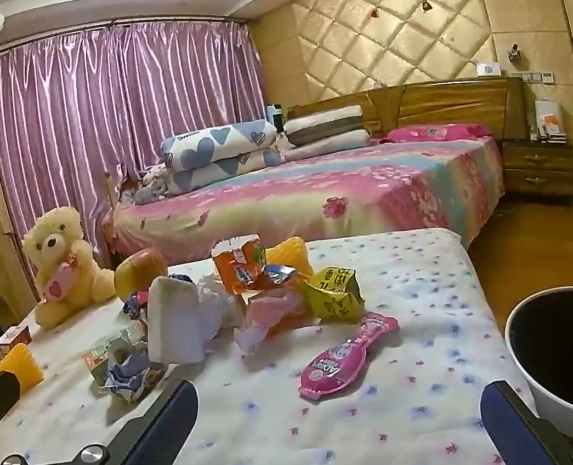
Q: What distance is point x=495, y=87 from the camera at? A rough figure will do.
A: Somewhere near 78 in.
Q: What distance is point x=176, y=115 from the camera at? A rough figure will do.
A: Somewhere near 111 in.
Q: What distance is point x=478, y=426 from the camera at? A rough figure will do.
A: Somewhere near 6 in.
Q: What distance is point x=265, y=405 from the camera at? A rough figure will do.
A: Somewhere near 9 in.
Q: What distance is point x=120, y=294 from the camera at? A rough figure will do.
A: Somewhere near 19 in.
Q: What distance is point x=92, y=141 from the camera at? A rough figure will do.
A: Somewhere near 91 in.
